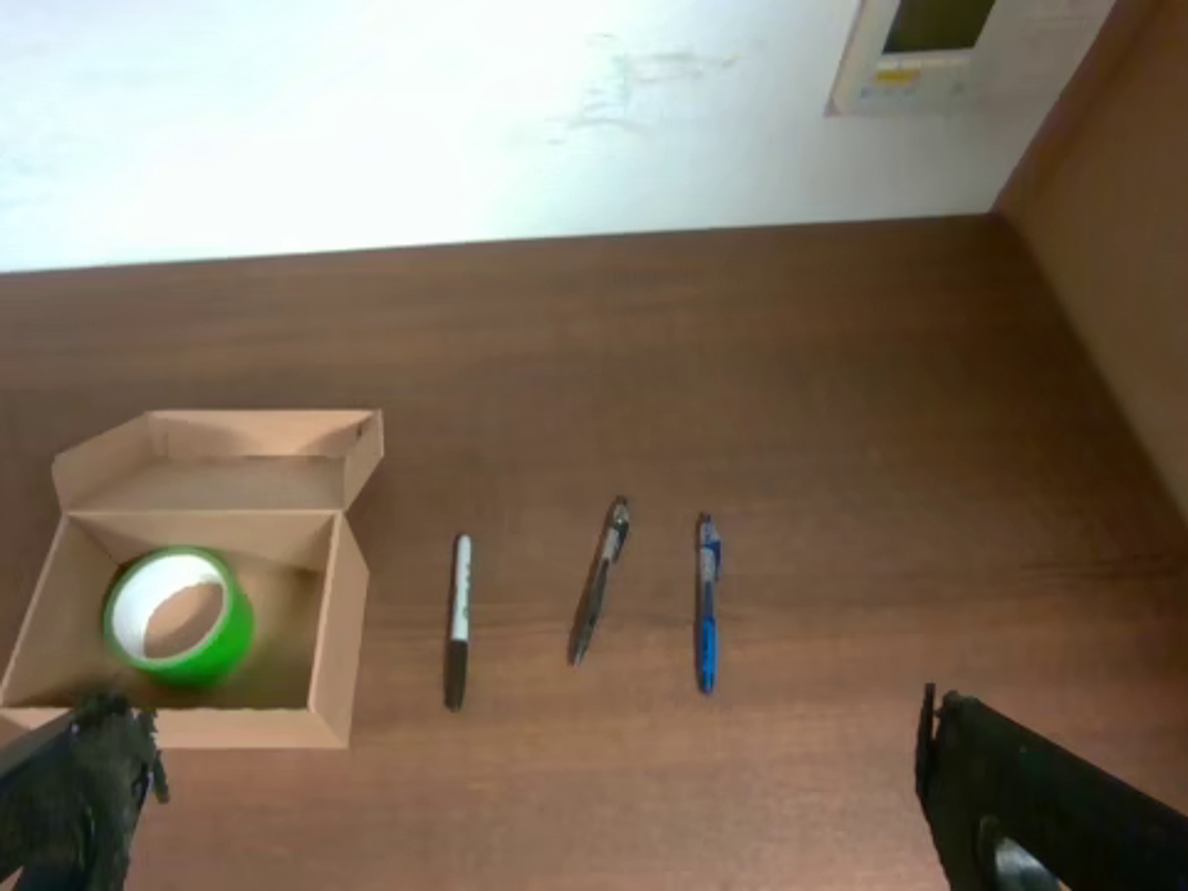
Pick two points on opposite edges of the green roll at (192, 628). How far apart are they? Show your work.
Real size ≈ 10.1 cm
Opposite edges: (132, 569), (232, 668)
Size in pixels = √((232 − 132)² + (668 − 569)²) = 141 px
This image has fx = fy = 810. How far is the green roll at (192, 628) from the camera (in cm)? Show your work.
Depth = focal length × real size ÷ size in pixels = 810 × 10.1 ÷ 141 = 58.0 cm
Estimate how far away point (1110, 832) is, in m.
0.065
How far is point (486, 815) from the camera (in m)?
0.530
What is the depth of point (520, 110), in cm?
70.2
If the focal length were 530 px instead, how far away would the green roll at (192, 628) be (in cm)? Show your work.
Depth = focal length × real size ÷ size in pixels = 530 × 10.1 ÷ 141 = 38.0 cm
